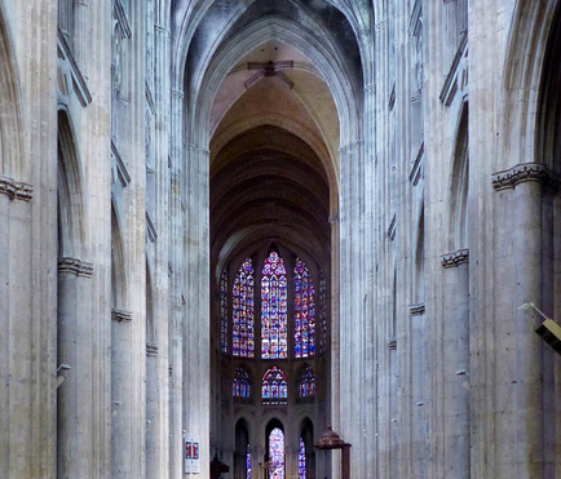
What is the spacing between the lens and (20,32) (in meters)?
20.6

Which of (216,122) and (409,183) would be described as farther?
(216,122)

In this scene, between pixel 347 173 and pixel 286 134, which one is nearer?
pixel 347 173

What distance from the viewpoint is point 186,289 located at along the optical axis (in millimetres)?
51452

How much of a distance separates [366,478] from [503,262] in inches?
1015

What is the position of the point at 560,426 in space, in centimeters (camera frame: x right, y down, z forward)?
(440, 295, 1936)

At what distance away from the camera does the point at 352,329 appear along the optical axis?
5140 centimetres

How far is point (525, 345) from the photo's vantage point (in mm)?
20249

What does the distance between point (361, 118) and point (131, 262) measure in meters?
22.2

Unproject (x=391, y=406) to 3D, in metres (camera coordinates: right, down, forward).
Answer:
(3.62, 5.47, 40.21)

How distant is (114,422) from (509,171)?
1538 cm

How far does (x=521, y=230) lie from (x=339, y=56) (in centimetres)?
3500

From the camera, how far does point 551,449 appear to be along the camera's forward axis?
2054 centimetres

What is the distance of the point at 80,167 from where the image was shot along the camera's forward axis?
85.7 ft

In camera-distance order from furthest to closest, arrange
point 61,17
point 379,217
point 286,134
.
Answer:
1. point 286,134
2. point 379,217
3. point 61,17

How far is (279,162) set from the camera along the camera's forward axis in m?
70.3

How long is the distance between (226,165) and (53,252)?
47496 millimetres

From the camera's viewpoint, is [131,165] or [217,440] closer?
[131,165]

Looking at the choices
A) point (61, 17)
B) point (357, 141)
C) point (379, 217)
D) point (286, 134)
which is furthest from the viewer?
point (286, 134)

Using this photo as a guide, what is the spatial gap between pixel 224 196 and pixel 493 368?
51500 millimetres

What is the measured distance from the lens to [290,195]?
7507cm

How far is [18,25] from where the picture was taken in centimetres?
2055

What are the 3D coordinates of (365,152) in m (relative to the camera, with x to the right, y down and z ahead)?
(3.48, -3.57, 50.33)
